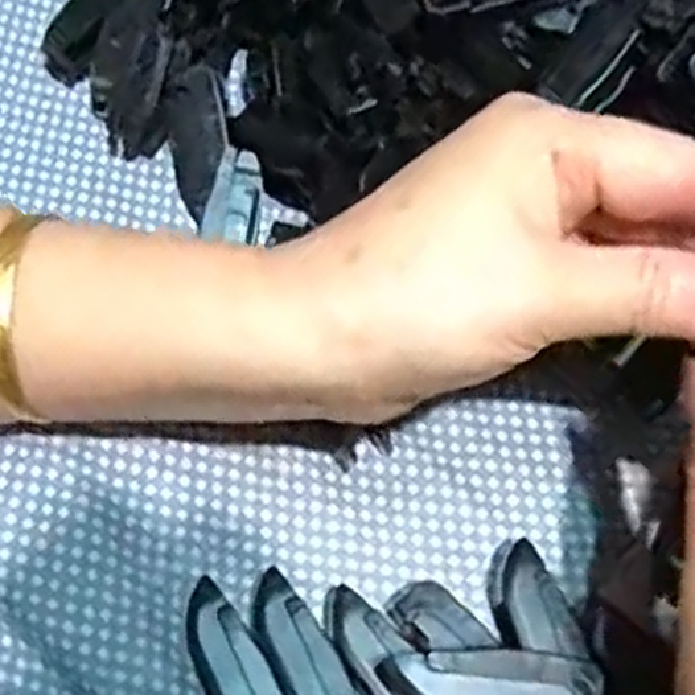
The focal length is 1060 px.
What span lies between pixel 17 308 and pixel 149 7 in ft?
0.47

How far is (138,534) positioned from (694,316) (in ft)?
0.53

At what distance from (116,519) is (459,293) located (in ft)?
0.44

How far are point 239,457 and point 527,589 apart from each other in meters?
0.09

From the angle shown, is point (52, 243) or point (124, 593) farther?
point (124, 593)

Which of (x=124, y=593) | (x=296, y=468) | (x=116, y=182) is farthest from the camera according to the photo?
(x=116, y=182)

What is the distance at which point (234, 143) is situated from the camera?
13.34 inches

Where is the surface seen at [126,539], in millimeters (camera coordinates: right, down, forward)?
(-64, 56, 302)

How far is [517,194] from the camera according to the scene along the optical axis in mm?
237

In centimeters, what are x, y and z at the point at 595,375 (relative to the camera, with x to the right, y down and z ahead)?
(7.8, 1.0, 34.6)

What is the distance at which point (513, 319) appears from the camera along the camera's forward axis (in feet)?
0.76

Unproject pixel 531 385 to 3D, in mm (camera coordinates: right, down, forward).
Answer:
(58, 12, 344)

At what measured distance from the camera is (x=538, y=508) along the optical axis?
12.85 inches

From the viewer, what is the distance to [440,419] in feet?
1.09

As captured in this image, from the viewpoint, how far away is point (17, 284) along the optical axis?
254 mm

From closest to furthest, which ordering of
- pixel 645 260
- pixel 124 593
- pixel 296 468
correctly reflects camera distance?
pixel 645 260
pixel 124 593
pixel 296 468

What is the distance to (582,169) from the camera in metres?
0.24

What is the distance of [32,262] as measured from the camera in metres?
0.26

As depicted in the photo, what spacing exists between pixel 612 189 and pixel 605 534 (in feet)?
0.40

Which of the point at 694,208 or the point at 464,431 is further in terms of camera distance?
the point at 464,431

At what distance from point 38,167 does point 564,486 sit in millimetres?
202

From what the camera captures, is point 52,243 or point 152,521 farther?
point 152,521

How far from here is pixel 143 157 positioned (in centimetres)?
35.7
